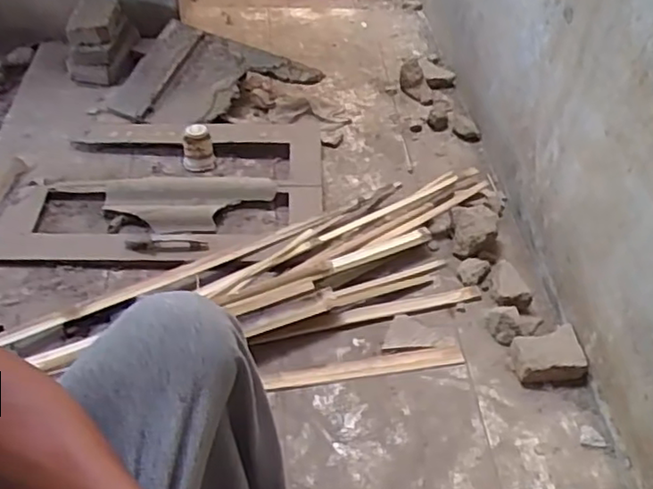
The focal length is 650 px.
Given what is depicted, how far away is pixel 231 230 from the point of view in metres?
1.268

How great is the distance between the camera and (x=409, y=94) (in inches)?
63.37

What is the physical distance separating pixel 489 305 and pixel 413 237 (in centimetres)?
19.4

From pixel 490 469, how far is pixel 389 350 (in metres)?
0.241

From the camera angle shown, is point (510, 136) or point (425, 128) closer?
point (510, 136)

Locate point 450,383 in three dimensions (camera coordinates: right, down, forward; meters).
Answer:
(0.197, 0.220, 1.031)

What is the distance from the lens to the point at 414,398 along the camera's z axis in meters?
1.006

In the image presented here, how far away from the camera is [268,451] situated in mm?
583

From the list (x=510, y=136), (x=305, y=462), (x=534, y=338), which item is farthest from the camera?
(x=510, y=136)

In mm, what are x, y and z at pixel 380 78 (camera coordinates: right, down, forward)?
(141, -436, 1705)

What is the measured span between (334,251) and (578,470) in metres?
0.522

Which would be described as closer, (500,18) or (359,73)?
(500,18)

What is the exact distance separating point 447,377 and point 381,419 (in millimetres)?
136

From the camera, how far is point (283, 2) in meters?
2.033

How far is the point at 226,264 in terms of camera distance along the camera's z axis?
115.2 cm

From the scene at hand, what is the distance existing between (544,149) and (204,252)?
0.629 metres

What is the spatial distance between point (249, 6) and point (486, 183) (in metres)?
1.153

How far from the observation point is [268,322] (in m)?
1.036

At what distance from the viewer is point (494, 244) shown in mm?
1199

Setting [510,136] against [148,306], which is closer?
[148,306]

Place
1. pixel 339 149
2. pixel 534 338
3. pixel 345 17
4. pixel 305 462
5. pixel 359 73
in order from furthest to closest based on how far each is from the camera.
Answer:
pixel 345 17, pixel 359 73, pixel 339 149, pixel 534 338, pixel 305 462

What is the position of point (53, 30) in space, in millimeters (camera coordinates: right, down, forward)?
(-731, -573, 1744)

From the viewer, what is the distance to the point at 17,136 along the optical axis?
1.456 m
